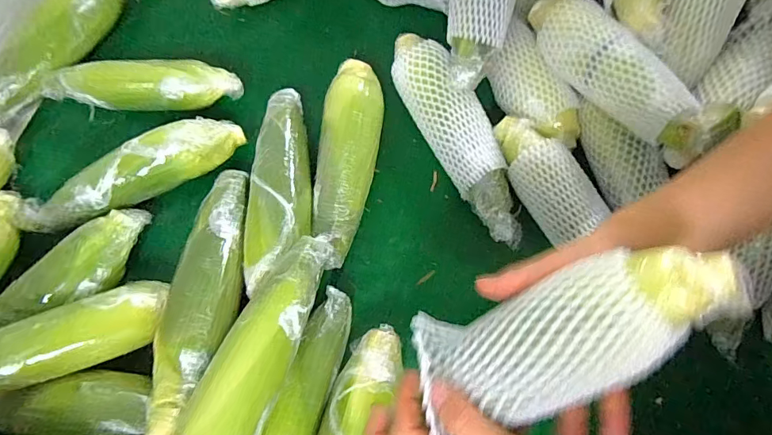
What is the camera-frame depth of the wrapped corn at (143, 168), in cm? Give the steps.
Edges: (17, 227), (239, 125)
Real span across the line of sight: about 25.9 cm
Span in pixels = sqrt((239 - 17)^2 + (227 - 125)^2) = 244 px
Focal length: about 450 px
Depth = focal length * real span / span in pixels = 450 * 25.9 / 244 = 47.8 cm
